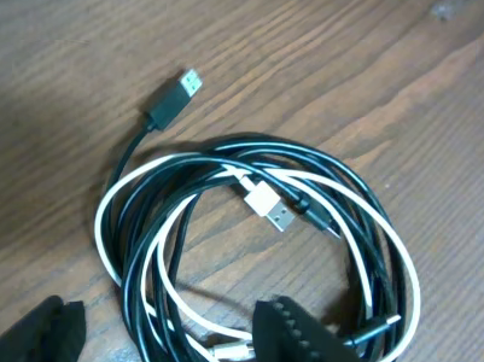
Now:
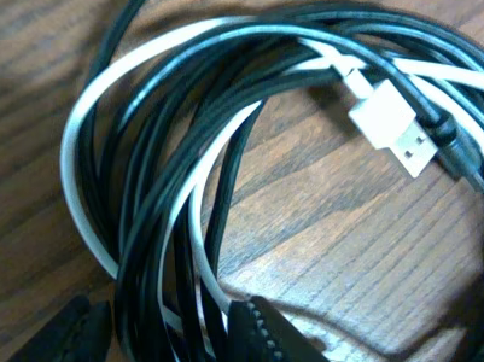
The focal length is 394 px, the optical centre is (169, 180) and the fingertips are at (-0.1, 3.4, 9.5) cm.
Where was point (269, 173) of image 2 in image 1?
[208, 232]
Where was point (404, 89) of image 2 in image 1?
[274, 184]
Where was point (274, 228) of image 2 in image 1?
[212, 263]
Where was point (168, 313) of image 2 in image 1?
[148, 307]
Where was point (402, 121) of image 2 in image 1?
[272, 201]
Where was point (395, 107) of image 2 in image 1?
[267, 194]
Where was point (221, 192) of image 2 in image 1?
[177, 244]
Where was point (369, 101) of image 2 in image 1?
[253, 192]
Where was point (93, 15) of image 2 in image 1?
[110, 152]
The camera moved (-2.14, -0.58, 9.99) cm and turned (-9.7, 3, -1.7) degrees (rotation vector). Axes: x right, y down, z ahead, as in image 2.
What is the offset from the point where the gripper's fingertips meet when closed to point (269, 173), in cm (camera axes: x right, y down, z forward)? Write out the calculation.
Match in image 1: (208, 232)
Lens distortion: small
Corrected for the turn = (208, 232) rotated by (9.7, -3, 1.7) degrees = (186, 166)
Disparity in x = 186 - 269 = -83 px
Pixels from centre = 186 - 169 = 17 px
Depth = (focal length · move right - pixels from centre · move ahead) / disparity = (394 · (-2.14) - 17 · 9.99) / (-83) = (-843.16 - 169.83) / (-83) = -1012.99 / (-83) = 12.2 cm
Right of the camera = (x - centre x) · depth / focal length = (269 - 169) · 12.2 / 394 = 3.1 cm
Down from the camera = (y - centre y) · depth / focal length = (173 - 180) · 12.2 / 394 = -0.2 cm
Offset = (right, down, depth) - fingertips = (3.1, -0.2, 12.2) - (-0.1, 3.4, 9.5) = (3.2, -3.6, 2.7) cm
Between the fingers? no
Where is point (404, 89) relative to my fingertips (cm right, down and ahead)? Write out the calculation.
Match in image 1: (274, 184)
Lens distortion: small
Corrected for the turn = (274, 184) rotated by (9.7, -3, 1.7) degrees = (254, 120)
Disparity in x = 254 - 404 = -150 px
Pixels from centre = 254 - 169 = 85 px
Depth = (focal length · move right - pixels from centre · move ahead) / disparity = (394 · (-2.14) - 85 · 9.99) / (-150) = (-843.16 - 849.15) / (-150) = -1692.31 / (-150) = 11.3 cm
Right of the camera = (x - centre x) · depth / focal length = (404 - 169) · 11.3 / 394 = 6.7 cm
Down from the camera = (y - centre y) · depth / focal length = (89 - 180) · 11.3 / 394 = -2.6 cm
Offset = (right, down, depth) - fingertips = (6.7, -2.6, 11.3) - (-0.1, 3.4, 9.5) = (6.8, -6.0, 1.8) cm
Between the fingers? no
